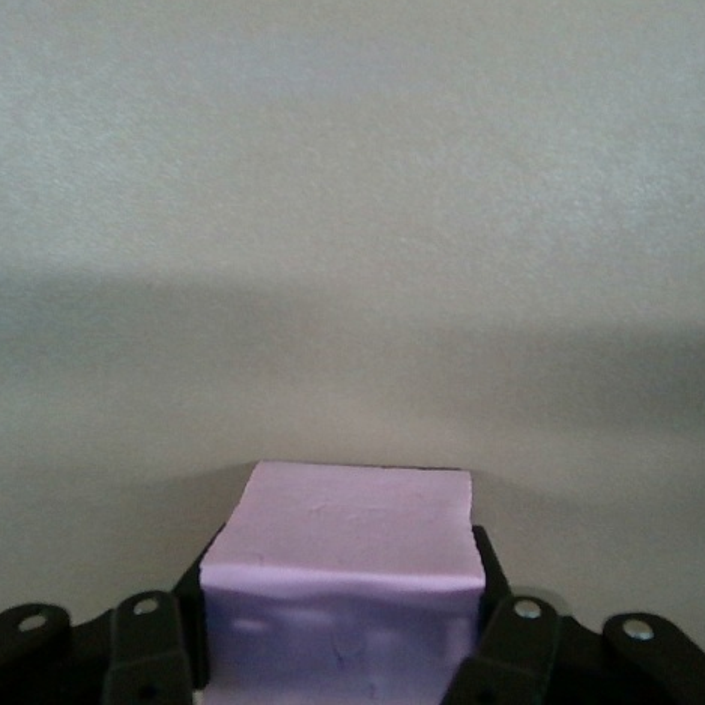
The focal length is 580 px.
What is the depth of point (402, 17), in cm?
15.7
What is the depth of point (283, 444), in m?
0.174
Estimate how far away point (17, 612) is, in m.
0.106
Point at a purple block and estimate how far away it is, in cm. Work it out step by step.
Location: (343, 576)
Opposite edges: (202, 583), (483, 583)
Size in the image = 483 - 202 = 281 px
Actual size ~ 6.0 cm
Distance from the camera = focal length * actual size / size in the image = 580 * 6.0 / 281 = 12.4 cm
